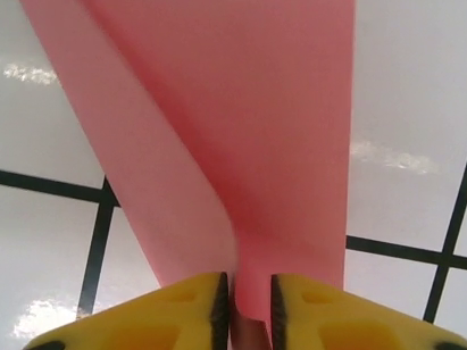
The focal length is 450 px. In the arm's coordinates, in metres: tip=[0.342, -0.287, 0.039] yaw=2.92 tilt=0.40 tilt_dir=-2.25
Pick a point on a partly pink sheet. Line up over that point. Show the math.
Partly pink sheet: pixel (211, 101)
Where the gripper would land: (230, 246)
Offset right in the image ~ -0.005 m
Offset up in the image ~ 0.039 m
Image right, in the arm's axes = (cos(yaw), sin(yaw)) = (cos(2.92), sin(2.92)) = (-0.976, 0.220)
Image up, in the arm's axes = (-sin(yaw), cos(yaw)) = (-0.220, -0.976)
Move = offset right * image right + offset up * image up = -0.005 * (-0.976, 0.220) + 0.039 * (-0.220, -0.976) = (-0.004, -0.039) m
New position = tip + move = (0.342, -0.287) + (-0.004, -0.039) = (0.338, -0.326) m
Distance to move = sqrt((-0.004)**2 + (-0.039)**2) = 0.039 m
Lined up before the move (within 0.02 m)? 0.039 >= 0.02, so no
